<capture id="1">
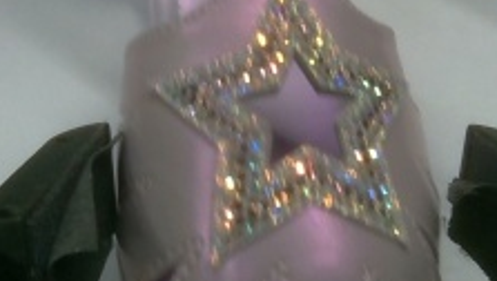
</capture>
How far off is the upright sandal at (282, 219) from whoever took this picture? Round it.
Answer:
3 inches
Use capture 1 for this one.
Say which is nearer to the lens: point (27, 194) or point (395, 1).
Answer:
point (27, 194)
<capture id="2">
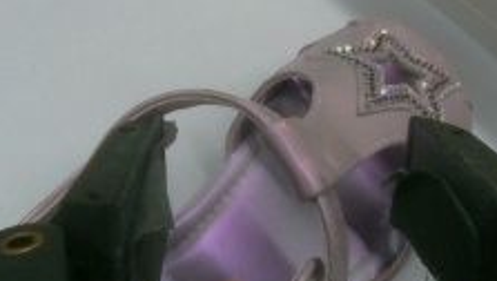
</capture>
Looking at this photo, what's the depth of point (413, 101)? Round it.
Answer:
5 inches
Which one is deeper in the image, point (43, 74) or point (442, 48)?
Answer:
point (442, 48)
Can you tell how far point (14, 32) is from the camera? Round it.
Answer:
7 inches
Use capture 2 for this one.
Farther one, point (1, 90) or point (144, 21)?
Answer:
point (144, 21)
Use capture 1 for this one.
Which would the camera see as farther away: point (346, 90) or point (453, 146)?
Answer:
point (453, 146)
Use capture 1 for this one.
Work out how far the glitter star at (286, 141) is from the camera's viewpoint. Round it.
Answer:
3 inches
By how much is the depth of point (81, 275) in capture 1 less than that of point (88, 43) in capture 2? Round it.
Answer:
5 inches
